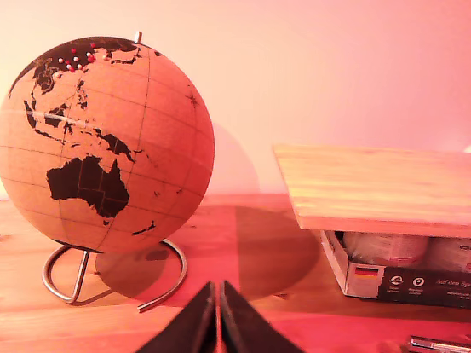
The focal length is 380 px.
Operator: To pick up the globe at pixel column 105, row 145, how wide is it across?
Robot: 21.9 centimetres
Operator: Work out which of the board at pixel column 372, row 187 and the globe at pixel column 105, row 145 is closer to the camera.
Robot: the globe
Operator: Any idea how far the globe at pixel column 105, row 145 is from the board at pixel column 372, row 187?
Robot: 33.0 centimetres
